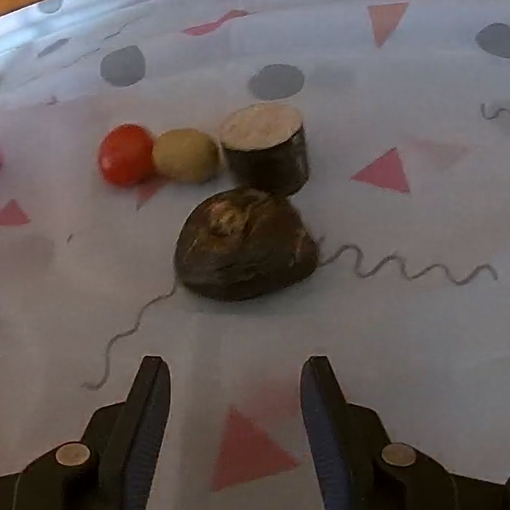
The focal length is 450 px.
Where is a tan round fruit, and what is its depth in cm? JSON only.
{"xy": [184, 154], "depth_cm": 18.7}
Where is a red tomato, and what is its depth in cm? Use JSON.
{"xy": [127, 147], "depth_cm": 19.3}
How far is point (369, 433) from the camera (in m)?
0.08
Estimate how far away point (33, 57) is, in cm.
34.4
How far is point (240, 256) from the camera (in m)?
0.14
